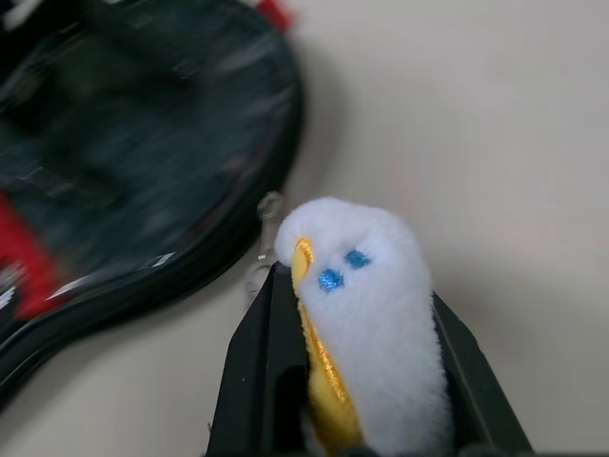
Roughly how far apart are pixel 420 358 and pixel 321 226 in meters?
0.032

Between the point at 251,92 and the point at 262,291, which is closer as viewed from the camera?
the point at 262,291

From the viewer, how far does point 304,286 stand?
0.072 m

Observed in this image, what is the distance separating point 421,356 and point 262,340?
2.8 cm

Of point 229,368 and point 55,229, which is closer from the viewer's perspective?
point 229,368

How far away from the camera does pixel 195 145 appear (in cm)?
17.6

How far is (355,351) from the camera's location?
6.0cm

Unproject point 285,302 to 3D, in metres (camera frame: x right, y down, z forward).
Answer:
(-0.003, 0.015, 0.077)

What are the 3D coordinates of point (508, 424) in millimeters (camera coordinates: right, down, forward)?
(31, 29, 55)

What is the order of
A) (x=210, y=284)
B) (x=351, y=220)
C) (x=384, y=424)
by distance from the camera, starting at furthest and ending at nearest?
(x=210, y=284) → (x=351, y=220) → (x=384, y=424)

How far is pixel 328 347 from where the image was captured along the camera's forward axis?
0.062 m

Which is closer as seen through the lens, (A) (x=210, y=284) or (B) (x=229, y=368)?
(B) (x=229, y=368)

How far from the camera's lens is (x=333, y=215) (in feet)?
0.265

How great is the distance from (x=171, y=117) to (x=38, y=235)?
3.15 inches

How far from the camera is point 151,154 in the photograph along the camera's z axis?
0.177 metres

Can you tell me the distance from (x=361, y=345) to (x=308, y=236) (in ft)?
0.089

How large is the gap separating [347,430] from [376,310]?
0.063ft

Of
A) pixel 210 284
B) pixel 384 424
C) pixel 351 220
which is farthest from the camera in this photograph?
pixel 210 284

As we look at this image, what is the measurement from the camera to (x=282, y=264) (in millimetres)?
92

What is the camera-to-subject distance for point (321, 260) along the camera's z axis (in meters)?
0.072

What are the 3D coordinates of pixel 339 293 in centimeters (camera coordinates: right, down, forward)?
(0.7, 1.1, 6.5)

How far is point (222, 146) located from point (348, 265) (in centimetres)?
12.1

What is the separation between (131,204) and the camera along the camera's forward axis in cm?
16.7
